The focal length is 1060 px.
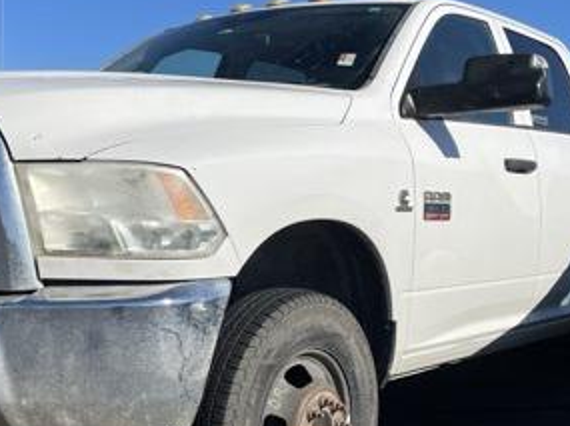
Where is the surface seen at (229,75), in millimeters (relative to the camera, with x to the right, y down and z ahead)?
(-245, -601, 4614)

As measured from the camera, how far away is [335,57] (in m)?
4.30

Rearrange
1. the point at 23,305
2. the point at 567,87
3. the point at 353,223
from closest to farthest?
the point at 23,305 → the point at 353,223 → the point at 567,87

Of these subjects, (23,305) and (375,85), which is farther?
(375,85)

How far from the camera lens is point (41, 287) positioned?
2.94 metres

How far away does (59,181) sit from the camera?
296 cm

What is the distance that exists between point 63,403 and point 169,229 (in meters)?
0.57

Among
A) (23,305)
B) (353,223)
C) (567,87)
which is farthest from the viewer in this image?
(567,87)

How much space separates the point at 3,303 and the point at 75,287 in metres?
0.20

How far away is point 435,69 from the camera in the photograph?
4435 mm

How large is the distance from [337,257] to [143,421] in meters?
1.13

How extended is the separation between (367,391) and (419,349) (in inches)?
20.1

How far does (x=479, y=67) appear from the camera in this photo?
3.94 meters

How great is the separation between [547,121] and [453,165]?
1253mm

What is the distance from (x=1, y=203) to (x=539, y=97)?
78.5 inches

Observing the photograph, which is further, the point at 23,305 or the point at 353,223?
the point at 353,223

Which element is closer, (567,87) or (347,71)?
(347,71)

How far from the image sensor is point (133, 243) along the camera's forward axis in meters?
2.98

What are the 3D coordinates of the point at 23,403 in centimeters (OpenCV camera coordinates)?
(-72, 52, 288)

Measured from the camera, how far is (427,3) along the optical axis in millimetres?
4552

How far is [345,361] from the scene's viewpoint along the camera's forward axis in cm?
352

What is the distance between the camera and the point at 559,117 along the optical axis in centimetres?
541

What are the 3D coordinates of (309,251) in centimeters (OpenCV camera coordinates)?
(9, 14, 379)
